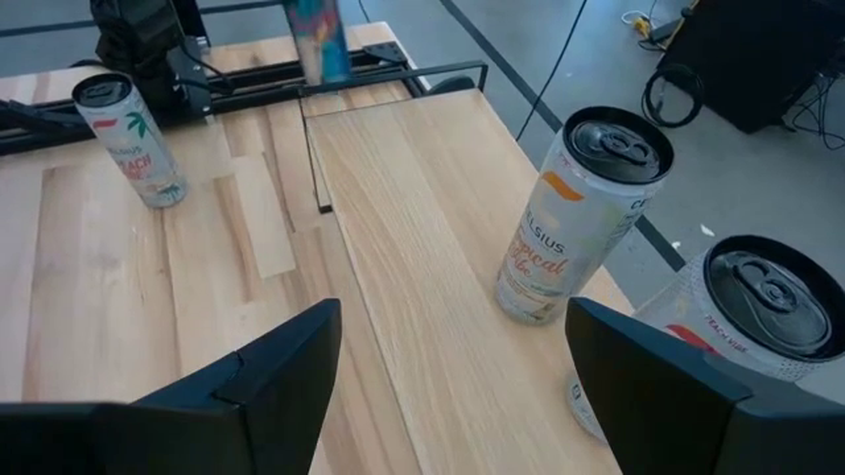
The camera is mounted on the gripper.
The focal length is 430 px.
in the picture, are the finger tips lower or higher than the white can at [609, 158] lower
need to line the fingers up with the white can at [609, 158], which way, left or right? right
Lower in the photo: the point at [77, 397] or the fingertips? the point at [77, 397]
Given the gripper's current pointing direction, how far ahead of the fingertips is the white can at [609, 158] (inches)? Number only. 4
